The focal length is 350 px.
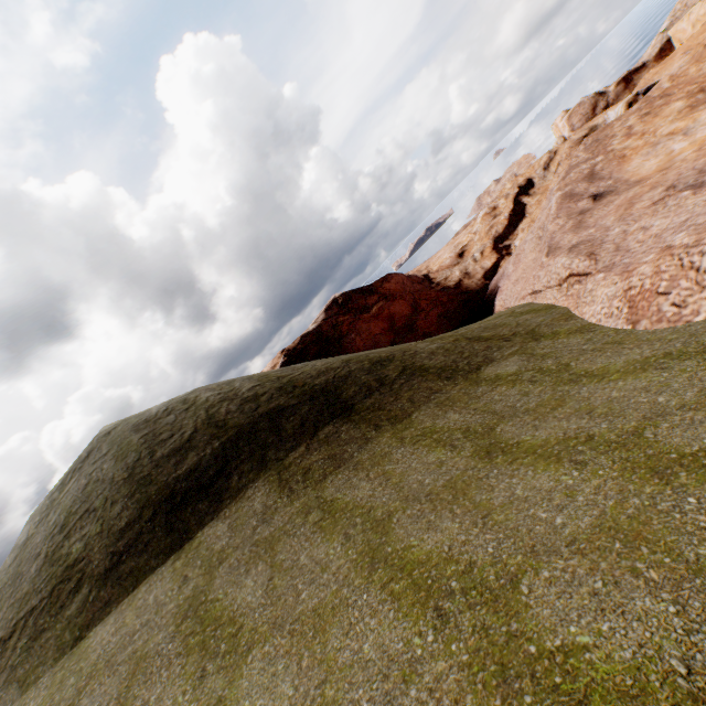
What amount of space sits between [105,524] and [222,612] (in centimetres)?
709

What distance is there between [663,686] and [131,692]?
8.02 meters

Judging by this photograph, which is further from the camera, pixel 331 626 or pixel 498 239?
pixel 498 239

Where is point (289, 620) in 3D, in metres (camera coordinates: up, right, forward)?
(-4.36, -1.03, 5.75)

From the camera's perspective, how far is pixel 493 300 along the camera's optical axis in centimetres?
2773

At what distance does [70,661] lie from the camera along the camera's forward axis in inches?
323

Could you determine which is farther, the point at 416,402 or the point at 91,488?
the point at 91,488

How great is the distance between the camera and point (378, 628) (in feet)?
15.1

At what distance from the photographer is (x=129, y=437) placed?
14695 mm

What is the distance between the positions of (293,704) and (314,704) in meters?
0.36

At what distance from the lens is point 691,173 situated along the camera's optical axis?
12727 millimetres

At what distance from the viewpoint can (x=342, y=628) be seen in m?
4.98

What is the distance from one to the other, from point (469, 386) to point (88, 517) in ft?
44.2

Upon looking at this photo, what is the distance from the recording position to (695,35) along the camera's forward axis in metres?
39.1

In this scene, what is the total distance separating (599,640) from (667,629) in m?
0.52

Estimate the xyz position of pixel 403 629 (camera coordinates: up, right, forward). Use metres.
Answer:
(-3.42, 0.62, 4.37)

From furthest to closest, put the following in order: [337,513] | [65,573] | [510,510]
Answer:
[65,573], [337,513], [510,510]

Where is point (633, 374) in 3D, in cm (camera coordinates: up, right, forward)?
(-45, 583, 733)

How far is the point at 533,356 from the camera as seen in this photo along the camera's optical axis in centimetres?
1116

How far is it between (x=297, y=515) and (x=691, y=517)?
7300 millimetres

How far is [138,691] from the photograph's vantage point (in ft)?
20.3

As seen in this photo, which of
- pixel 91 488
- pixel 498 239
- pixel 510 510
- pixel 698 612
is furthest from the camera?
pixel 498 239

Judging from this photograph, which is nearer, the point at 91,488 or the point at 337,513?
the point at 337,513
